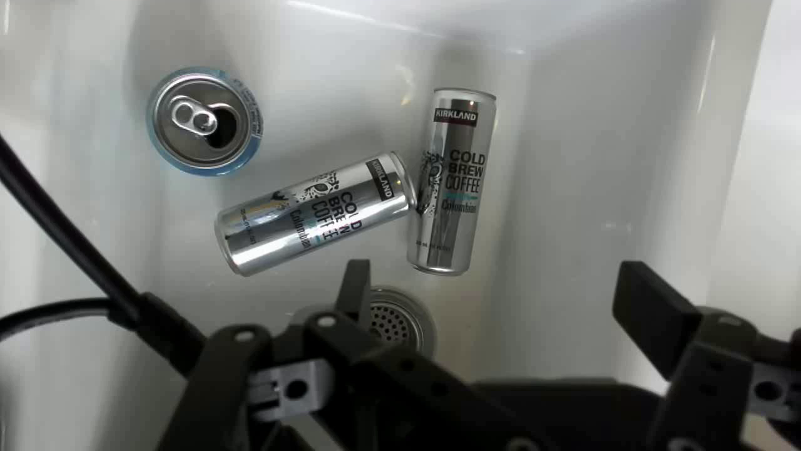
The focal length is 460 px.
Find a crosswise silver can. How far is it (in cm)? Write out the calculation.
Location: (316, 212)
Edge pixels: (221, 249), (409, 178)
Size in the image = √((409 − 221)² + (249 − 178)²) = 201 px
Actual size ≈ 15.8 cm
Depth = focal length × actual size / size in the image = 460 × 15.8 / 201 = 36.2 cm
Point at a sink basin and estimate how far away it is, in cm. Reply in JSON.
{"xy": [564, 219], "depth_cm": 36.7}
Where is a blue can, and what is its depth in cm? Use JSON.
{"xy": [204, 123], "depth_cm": 28.1}
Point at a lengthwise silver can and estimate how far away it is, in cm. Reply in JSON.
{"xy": [450, 181], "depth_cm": 38.7}
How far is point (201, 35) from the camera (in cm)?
37.0
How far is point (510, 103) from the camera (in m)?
0.43
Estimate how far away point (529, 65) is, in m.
0.43
